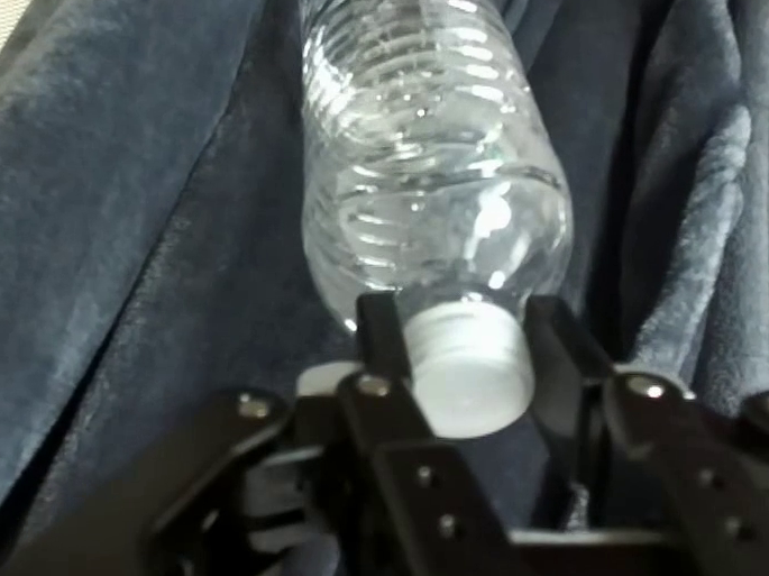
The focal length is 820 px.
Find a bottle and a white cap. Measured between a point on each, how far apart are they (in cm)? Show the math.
Bottle: pixel (439, 200), depth ≈ 17.6 cm
White cap: pixel (468, 357), depth ≈ 15.3 cm
Gap across the image ≈ 3.1 cm
Depth gap = 17.6 − 15.3 = 2.3 cm
Total distance = √(gap across the image² + depth gap²) = √(3.1² + 2.3²) = 3.9 cm
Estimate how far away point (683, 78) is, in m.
0.344
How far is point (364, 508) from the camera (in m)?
0.105
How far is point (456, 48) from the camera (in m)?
0.200
